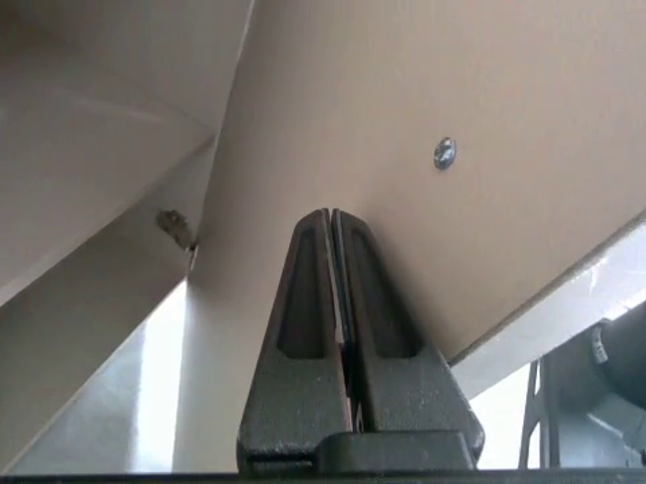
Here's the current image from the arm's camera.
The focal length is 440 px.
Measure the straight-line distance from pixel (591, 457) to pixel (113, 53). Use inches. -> About 22.9 inches apart.
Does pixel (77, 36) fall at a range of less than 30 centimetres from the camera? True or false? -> false
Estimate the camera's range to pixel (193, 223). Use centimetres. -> Looks like 57.5 centimetres.
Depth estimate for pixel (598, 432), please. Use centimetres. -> It's 37.8 centimetres away.
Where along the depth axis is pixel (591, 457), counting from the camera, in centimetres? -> 36.0 centimetres.
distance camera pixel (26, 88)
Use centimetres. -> Depth: 38.9 centimetres.
